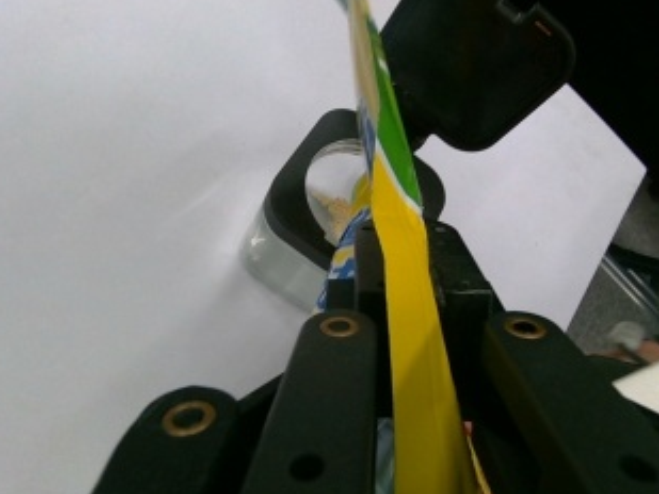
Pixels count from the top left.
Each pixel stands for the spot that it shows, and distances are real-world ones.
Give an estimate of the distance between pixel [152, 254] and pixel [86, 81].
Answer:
10.9 cm
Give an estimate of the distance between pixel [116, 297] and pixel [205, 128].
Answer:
11.2 cm
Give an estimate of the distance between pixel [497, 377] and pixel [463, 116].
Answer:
16.7 cm
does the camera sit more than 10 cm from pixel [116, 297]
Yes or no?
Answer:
yes
